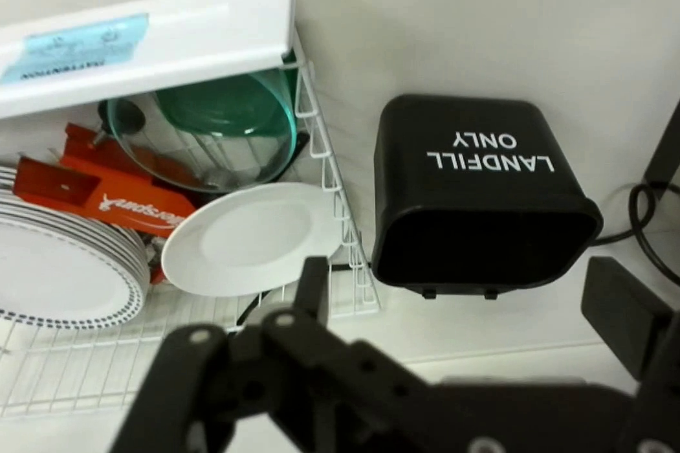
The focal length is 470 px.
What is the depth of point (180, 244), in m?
0.539
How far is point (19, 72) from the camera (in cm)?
30.8
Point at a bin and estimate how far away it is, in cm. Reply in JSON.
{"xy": [478, 184], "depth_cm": 39.0}
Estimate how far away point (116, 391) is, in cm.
66.1
